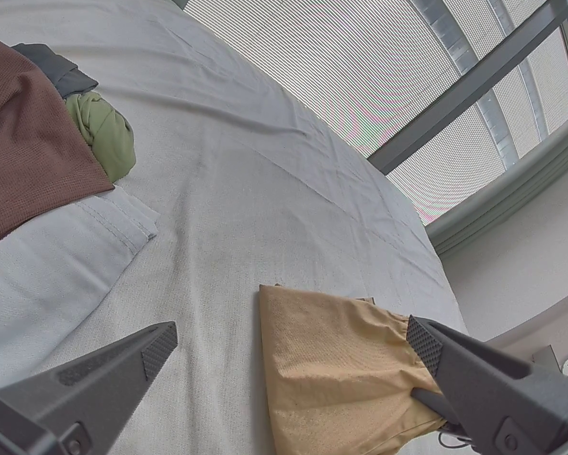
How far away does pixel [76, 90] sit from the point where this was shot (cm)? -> Approx. 21.7 cm
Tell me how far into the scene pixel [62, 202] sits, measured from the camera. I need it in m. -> Approx. 0.180 m
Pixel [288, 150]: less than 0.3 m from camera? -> No
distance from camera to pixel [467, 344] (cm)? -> Approx. 6.5 cm
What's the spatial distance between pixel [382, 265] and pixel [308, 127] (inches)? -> Approx. 22.3 in
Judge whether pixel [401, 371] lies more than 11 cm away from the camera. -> Yes
